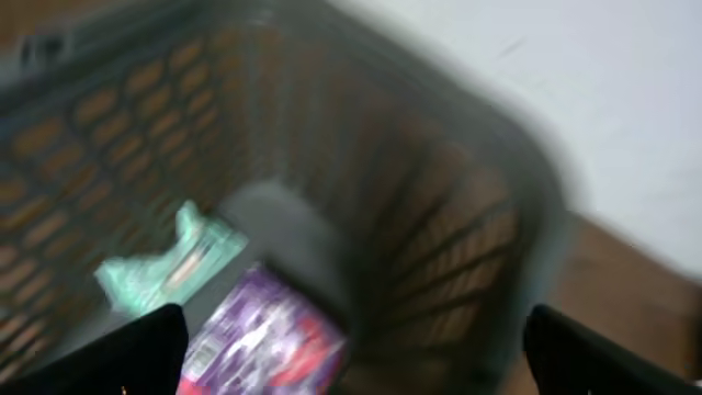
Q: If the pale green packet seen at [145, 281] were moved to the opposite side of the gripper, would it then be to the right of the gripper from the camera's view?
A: Yes.
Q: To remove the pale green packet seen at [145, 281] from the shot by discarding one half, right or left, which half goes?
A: Left.
